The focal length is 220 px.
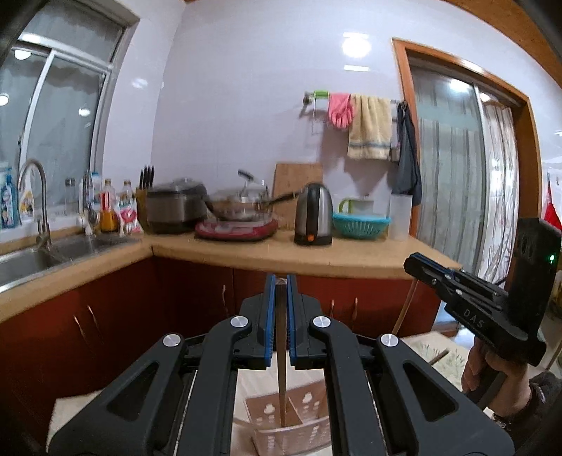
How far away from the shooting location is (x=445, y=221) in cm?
123.1

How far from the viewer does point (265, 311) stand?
84 millimetres

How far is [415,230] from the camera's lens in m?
1.04

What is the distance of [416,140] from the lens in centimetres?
94.3

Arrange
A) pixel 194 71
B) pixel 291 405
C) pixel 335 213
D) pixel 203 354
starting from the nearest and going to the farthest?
pixel 203 354, pixel 291 405, pixel 335 213, pixel 194 71

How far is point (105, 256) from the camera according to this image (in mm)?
521

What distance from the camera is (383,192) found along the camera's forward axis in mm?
1076

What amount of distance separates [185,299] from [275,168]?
2.669 feet

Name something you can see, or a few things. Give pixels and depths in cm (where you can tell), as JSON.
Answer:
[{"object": "cooker", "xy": [239, 210], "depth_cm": 86.1}, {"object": "pale pink perforated utensil holder", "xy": [308, 403], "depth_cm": 24.1}, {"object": "square-topped wooden chopstick", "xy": [281, 351]}, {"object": "sink", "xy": [28, 260]}, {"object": "L-shaped counter", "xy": [351, 260], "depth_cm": 63.9}, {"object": "kettle", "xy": [313, 213], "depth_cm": 74.7}]

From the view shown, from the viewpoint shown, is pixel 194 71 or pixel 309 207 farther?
pixel 194 71

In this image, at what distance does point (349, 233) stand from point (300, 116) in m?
0.70

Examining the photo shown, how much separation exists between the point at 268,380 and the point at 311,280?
0.32 m

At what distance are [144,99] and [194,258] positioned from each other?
1292mm

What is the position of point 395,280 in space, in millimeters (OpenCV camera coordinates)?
(350, 166, 588)

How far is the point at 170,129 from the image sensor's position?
4.150 feet

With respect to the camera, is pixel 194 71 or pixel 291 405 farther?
pixel 194 71

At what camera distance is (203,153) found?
1.24 m

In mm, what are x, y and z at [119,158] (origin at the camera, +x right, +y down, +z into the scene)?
(-1013, -430, 1023)
